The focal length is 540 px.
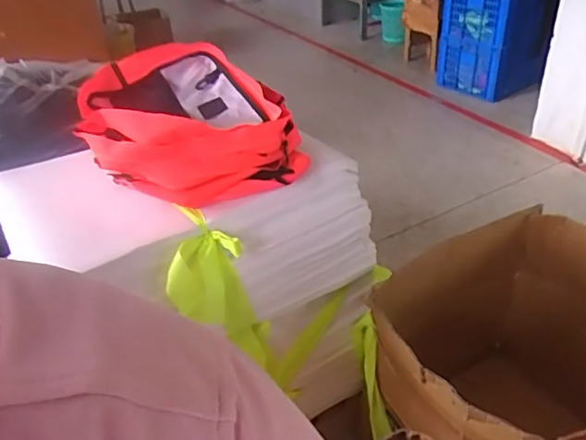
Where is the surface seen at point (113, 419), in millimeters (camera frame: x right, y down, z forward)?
(-50, 55, 150)

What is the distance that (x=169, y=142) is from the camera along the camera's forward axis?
34.69 inches

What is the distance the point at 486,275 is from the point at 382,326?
0.593 meters

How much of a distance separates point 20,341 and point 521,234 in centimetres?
140.2

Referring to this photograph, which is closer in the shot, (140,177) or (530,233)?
(140,177)

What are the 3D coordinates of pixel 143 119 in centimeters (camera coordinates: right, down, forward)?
(-25.2, -16.9, 91.1)

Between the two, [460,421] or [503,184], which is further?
[503,184]

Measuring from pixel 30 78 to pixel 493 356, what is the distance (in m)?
1.521

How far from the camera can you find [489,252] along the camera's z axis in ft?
4.756

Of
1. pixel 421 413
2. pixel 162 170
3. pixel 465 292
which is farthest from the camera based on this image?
pixel 465 292

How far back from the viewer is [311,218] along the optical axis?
103.4cm

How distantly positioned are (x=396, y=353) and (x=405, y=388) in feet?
0.240

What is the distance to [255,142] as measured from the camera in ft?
3.063

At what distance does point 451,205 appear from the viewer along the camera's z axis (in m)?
2.605

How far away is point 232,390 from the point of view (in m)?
0.172

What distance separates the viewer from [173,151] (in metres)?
0.881

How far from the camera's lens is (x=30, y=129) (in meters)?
1.269

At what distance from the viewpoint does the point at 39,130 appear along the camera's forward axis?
1274 mm

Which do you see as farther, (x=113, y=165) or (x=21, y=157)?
(x=21, y=157)

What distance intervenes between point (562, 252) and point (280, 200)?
2.702 feet

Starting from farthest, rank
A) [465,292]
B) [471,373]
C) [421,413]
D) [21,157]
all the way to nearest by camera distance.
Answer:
1. [471,373]
2. [465,292]
3. [21,157]
4. [421,413]

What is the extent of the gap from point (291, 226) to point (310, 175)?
0.338 feet

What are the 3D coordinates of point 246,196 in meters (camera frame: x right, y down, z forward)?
(-0.084, -0.042, 0.969)
